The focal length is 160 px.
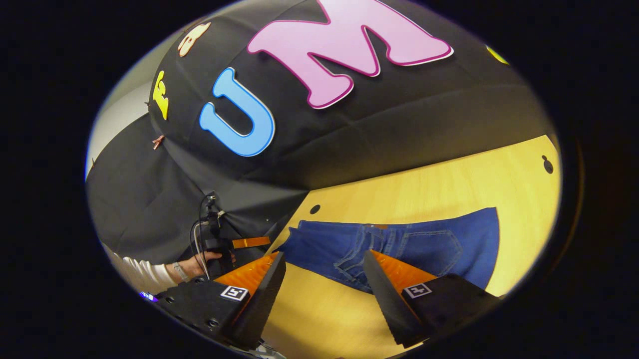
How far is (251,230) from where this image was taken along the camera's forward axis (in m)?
0.798

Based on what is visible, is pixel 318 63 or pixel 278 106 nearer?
pixel 318 63

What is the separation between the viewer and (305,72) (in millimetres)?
277

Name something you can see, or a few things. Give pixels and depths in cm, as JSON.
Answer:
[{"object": "jeans", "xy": [399, 247], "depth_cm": 29.6}]

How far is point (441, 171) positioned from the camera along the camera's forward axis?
36.8cm

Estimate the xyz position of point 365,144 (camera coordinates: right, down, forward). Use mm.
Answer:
(120, -117, 407)

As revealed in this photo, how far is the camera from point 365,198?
510 millimetres

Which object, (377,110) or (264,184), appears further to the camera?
(264,184)

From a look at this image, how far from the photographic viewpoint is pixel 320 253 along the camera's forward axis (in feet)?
1.413

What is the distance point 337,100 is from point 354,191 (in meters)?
0.362

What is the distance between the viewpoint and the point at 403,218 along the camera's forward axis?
0.367 metres

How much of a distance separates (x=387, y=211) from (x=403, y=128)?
10.09 inches

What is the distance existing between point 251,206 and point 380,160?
669mm

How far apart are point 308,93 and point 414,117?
0.835 feet

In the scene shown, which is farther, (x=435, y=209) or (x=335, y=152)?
(x=335, y=152)

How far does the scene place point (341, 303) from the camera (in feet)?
0.860

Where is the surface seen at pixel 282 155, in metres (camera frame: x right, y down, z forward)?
(-0.130, -0.107, 0.530)

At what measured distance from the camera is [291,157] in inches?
20.77
